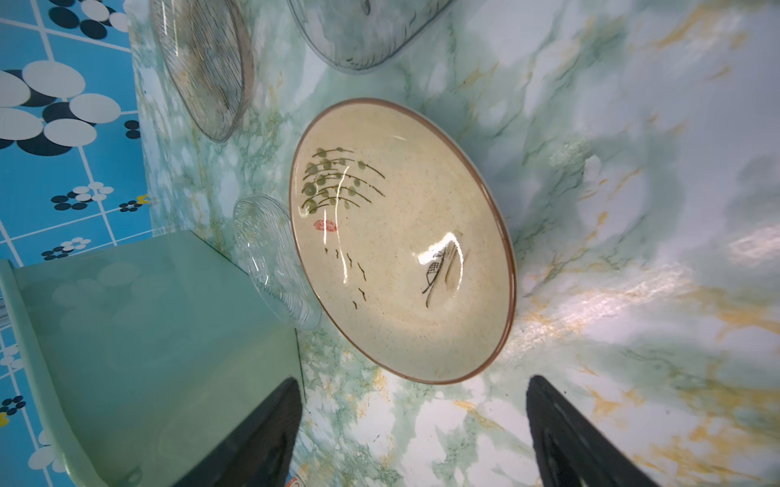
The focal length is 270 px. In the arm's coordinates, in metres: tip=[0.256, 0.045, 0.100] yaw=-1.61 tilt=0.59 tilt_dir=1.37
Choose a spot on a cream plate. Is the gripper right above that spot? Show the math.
Cream plate: pixel (402, 242)
Going straight down, the gripper lands at: (481, 291)
Gap right in the picture ~ -0.060 m
Gap up in the picture ~ 0.011 m
Picture right, in the arm's axes = (cos(yaw), sin(yaw)) = (cos(-1.61), sin(-1.61)) = (-0.039, -0.999)
Picture up, in the arm's axes = (-sin(yaw), cos(yaw)) = (0.999, -0.039)
Move = gap right * picture right + gap up * picture up = -0.060 * (-0.039, -0.999) + 0.011 * (0.999, -0.039) = (0.013, 0.060) m
Goal = tip + move = (0.256, 0.045) + (0.013, 0.060) = (0.269, 0.105) m
Distance to move = sqrt(0.013**2 + 0.060**2) = 0.061 m
Lined up (within 0.02 m)? 0.061 >= 0.02, so no
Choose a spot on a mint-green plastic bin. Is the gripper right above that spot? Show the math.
Mint-green plastic bin: pixel (158, 349)
Going straight down, the gripper lands at: (481, 291)
Gap right in the picture ~ -0.265 m
Gap up in the picture ~ -0.101 m
Picture right, in the arm's axes = (cos(yaw), sin(yaw)) = (cos(-1.61), sin(-1.61)) = (-0.039, -0.999)
Picture up, in the arm's axes = (-sin(yaw), cos(yaw)) = (0.999, -0.039)
Move = gap right * picture right + gap up * picture up = -0.265 * (-0.039, -0.999) + (-0.101) * (0.999, -0.039) = (-0.091, 0.269) m
Goal = tip + move = (0.256, 0.045) + (-0.091, 0.269) = (0.165, 0.314) m
Distance to move = sqrt((-0.091)**2 + 0.269**2) = 0.284 m
Lined up (within 0.02 m)? 0.284 >= 0.02, so no
